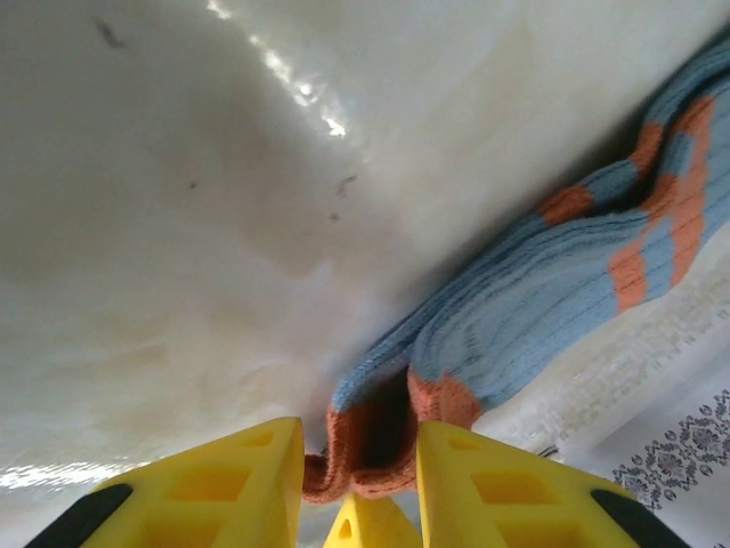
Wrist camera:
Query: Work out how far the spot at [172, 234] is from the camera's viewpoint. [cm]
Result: About 6.0 cm from the camera.
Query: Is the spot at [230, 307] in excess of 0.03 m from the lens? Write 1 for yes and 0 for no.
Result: 1
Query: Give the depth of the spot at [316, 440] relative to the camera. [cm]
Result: About 13.1 cm.
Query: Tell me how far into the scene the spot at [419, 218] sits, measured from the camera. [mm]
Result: About 84 mm.
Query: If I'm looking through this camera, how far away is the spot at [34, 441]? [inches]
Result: Somewhere near 2.9 in.
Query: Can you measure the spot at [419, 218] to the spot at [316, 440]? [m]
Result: About 0.079 m.
